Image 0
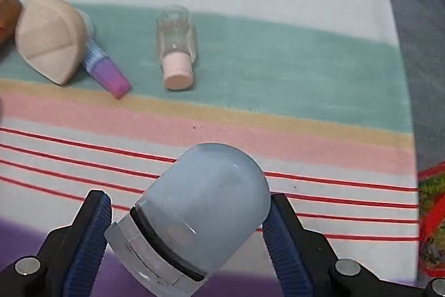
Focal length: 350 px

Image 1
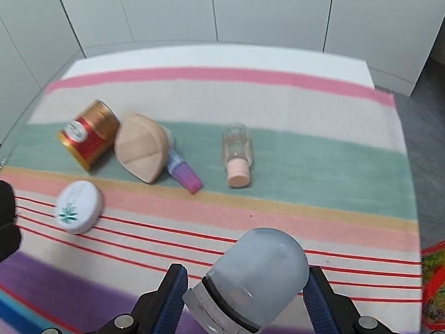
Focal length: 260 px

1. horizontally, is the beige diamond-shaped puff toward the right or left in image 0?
left
